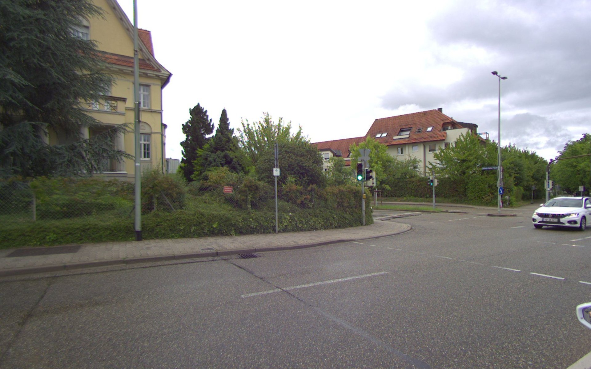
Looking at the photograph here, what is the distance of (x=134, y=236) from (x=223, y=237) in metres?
2.38

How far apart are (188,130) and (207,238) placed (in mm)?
15453

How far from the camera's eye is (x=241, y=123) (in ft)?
54.3

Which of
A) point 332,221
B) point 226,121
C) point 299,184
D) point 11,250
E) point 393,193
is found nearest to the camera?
point 11,250

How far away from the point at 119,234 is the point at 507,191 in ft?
128

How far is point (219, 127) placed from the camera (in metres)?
20.0

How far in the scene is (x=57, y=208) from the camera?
858 cm

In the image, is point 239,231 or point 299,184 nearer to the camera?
point 239,231

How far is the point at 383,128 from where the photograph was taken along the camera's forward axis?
53613 mm

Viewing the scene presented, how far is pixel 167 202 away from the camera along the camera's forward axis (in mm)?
9080

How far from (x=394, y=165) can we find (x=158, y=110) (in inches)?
1336

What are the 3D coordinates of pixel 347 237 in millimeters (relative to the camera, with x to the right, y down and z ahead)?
(1680, 1659, 10205)

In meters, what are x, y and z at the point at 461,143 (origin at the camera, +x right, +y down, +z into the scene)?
(19.70, -5.07, 36.54)

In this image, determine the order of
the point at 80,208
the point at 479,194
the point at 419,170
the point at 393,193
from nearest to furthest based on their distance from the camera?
the point at 80,208, the point at 479,194, the point at 393,193, the point at 419,170

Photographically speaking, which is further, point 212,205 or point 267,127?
point 267,127

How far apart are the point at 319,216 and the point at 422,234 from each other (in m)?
3.88

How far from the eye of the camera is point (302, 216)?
11657 millimetres

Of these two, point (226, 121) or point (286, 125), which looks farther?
point (226, 121)

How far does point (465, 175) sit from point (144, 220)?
36.9 m

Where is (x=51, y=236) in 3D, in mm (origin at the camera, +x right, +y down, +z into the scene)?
(-6102, 1173, 7523)

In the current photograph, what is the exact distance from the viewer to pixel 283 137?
16.2 meters

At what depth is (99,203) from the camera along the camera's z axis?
992 centimetres

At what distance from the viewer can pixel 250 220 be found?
1020cm
